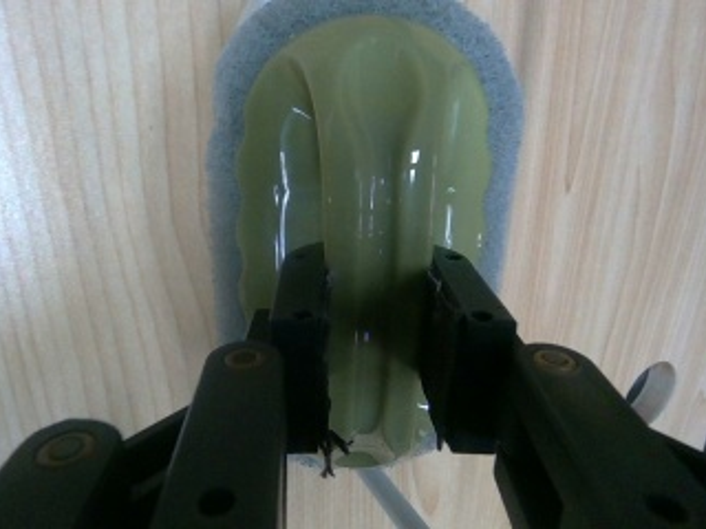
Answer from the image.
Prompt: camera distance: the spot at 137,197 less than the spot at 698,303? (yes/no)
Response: yes

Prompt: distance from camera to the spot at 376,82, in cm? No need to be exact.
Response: The spot at 376,82 lies at roughly 8 centimetres from the camera.

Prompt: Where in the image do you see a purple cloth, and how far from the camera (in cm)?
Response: I don't see a purple cloth.

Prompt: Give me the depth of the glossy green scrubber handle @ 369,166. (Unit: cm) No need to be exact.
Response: Measured from the camera, the glossy green scrubber handle @ 369,166 is 9 centimetres away.

